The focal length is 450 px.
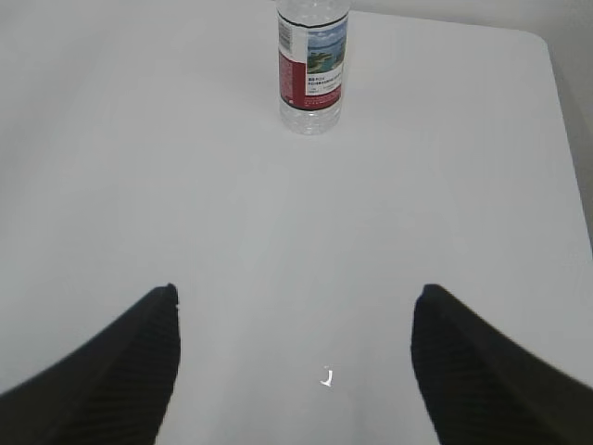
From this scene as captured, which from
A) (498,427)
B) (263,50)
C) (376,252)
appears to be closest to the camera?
(498,427)

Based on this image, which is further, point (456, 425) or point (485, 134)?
point (485, 134)

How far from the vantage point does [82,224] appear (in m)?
0.40

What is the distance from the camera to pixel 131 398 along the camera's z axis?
0.281ft

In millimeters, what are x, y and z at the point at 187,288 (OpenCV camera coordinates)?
(-88, 66, 362)

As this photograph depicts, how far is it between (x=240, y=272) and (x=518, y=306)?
0.22 m

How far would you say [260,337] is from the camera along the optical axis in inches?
13.31

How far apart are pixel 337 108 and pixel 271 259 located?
176 mm

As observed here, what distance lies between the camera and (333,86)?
0.42m

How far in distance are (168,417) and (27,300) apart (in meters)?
0.15

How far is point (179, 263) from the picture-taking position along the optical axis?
37.6cm

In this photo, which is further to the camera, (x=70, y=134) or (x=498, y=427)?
(x=70, y=134)

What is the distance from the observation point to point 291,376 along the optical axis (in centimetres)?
32.1

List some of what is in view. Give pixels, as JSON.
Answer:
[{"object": "Nongfu Spring water bottle", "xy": [313, 64]}]

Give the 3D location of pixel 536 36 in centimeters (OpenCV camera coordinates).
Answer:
(30.1, -21.4, 58.0)

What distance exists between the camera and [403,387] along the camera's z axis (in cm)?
31.8

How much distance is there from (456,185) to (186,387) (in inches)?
11.43

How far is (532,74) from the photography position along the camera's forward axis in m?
0.53
